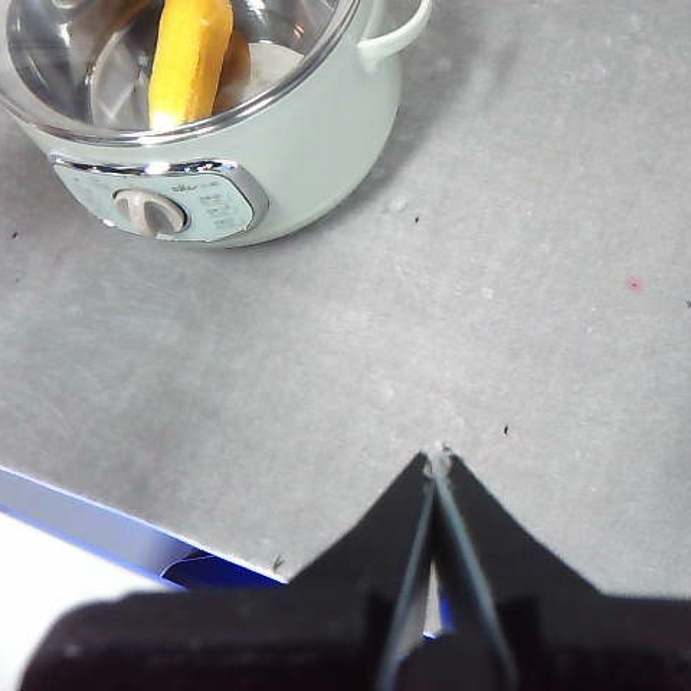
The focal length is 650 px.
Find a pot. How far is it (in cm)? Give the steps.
Position in the image: (301, 159)
Endpoints: (17, 123), (393, 123)
Apparent size = 393 - 17 = 376 px
Actual size ~ 22.1 cm
Distance from the camera = focal length * actual size / apparent size = 650 * 22.1 / 376 = 38.2 cm
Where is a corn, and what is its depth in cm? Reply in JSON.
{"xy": [193, 56], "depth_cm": 41.9}
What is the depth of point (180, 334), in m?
0.453
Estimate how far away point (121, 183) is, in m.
0.363
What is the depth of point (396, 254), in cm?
46.2
